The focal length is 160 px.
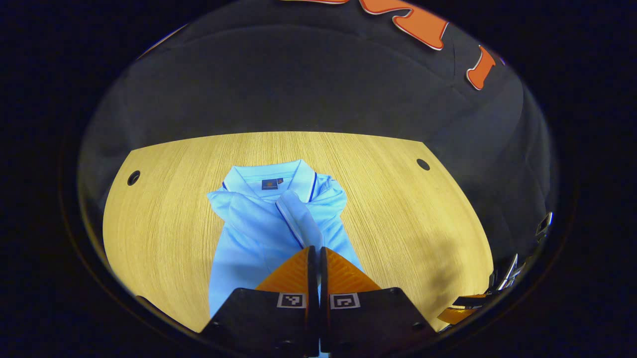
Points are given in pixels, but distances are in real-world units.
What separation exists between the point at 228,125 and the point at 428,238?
0.554m

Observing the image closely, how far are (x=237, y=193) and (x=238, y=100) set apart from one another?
23.5cm

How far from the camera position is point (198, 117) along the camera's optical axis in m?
0.275

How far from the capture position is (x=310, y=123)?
40.5 cm

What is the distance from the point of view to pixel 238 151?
0.343 meters

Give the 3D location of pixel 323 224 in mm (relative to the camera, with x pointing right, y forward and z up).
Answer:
(8, 247, -77)

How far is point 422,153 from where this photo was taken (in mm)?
482

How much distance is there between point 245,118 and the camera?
1.094 feet

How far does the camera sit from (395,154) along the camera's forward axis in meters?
0.436

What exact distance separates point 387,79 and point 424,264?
46.7 centimetres

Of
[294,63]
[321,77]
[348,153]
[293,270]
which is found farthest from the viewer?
[348,153]

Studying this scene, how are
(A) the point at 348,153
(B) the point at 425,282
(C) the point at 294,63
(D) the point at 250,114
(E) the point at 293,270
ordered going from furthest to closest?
(A) the point at 348,153 → (D) the point at 250,114 → (C) the point at 294,63 → (B) the point at 425,282 → (E) the point at 293,270

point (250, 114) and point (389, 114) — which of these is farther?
point (389, 114)

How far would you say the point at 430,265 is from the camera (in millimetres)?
211

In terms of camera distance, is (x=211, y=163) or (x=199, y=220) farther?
(x=211, y=163)

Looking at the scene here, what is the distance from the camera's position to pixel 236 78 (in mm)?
221

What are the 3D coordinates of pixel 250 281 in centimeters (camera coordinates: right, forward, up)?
(-9.4, 16.7, -15.6)

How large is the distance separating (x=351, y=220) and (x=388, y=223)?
0.252 feet

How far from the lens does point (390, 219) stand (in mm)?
279

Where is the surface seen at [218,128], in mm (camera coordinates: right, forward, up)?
(-260, 334, 162)

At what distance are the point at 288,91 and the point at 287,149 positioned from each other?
0.524ft

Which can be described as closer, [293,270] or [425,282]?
[293,270]

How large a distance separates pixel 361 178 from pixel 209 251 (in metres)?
0.334
